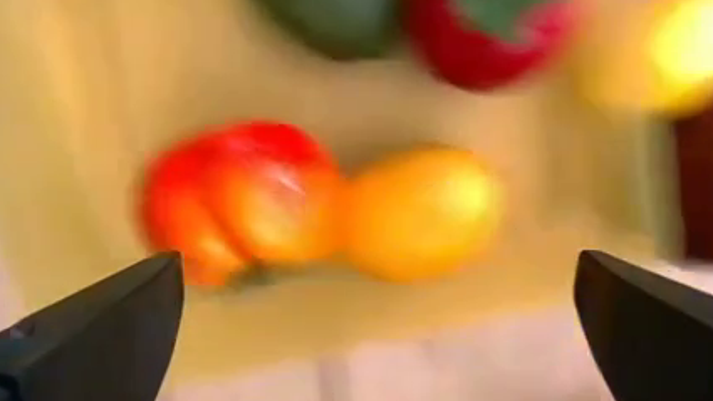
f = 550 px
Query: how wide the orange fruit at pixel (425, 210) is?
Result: About 6.6 cm
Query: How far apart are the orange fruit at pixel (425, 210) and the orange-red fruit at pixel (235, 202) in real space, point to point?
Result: About 7.6 cm
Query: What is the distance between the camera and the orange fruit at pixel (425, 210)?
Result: About 22.2 cm
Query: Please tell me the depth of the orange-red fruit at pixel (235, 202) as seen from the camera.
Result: About 20.2 cm
